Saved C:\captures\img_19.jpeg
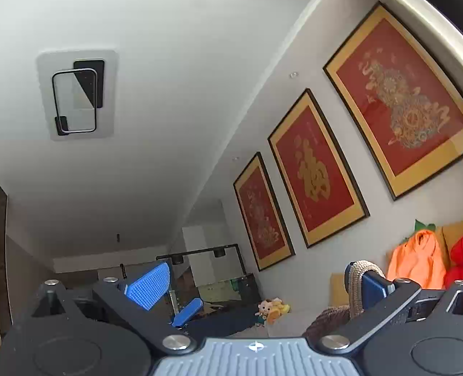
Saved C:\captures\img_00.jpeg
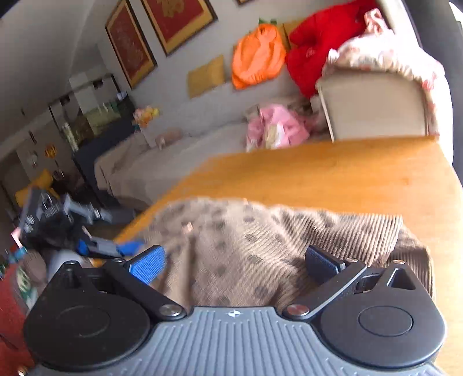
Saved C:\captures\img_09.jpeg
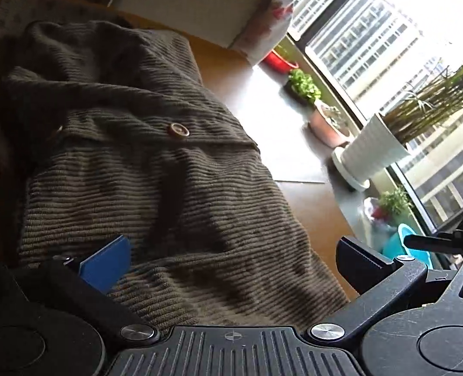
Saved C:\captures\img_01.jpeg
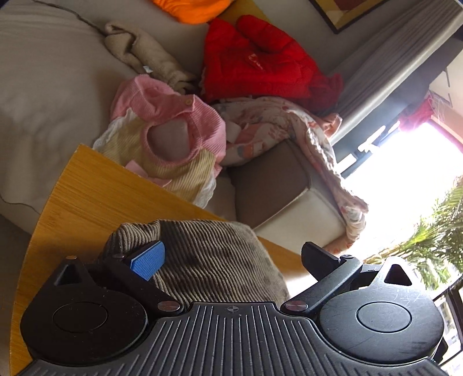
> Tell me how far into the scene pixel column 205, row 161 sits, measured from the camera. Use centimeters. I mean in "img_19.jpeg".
308
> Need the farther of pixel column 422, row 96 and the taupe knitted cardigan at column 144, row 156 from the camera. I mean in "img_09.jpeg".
pixel column 422, row 96
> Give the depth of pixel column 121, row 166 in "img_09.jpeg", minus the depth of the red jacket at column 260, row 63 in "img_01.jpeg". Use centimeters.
-45
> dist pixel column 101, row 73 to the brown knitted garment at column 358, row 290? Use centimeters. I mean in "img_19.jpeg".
214
